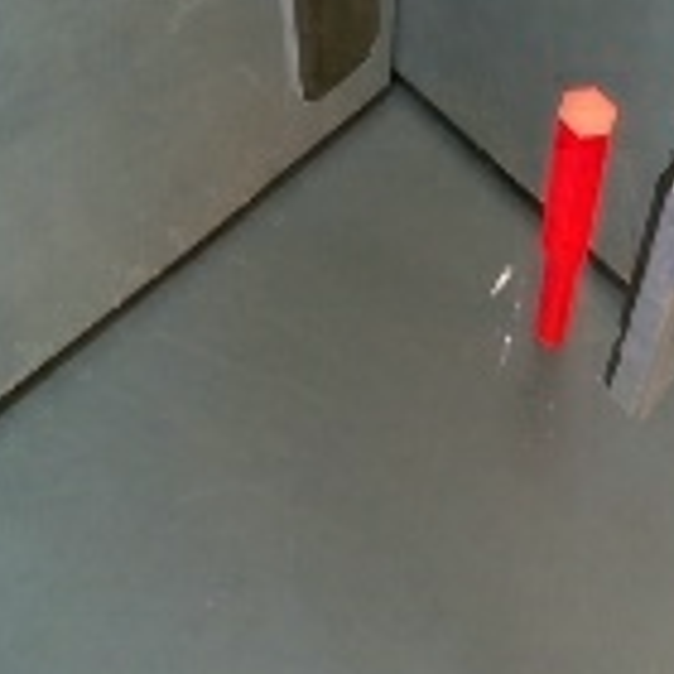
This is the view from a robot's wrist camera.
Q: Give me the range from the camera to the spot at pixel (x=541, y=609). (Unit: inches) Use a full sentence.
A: From the viewpoint of this photo, the spot at pixel (x=541, y=609) is 11.5 in away.
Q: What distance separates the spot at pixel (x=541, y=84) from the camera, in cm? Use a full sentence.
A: Seen from the camera, the spot at pixel (x=541, y=84) lies at a depth of 38.3 cm.
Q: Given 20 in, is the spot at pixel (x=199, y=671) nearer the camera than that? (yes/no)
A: Yes
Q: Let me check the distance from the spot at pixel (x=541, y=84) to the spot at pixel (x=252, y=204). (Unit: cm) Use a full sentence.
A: The vector from the spot at pixel (x=541, y=84) to the spot at pixel (x=252, y=204) has a length of 15.9 cm.
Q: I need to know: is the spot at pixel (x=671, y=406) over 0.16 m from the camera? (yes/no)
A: Yes
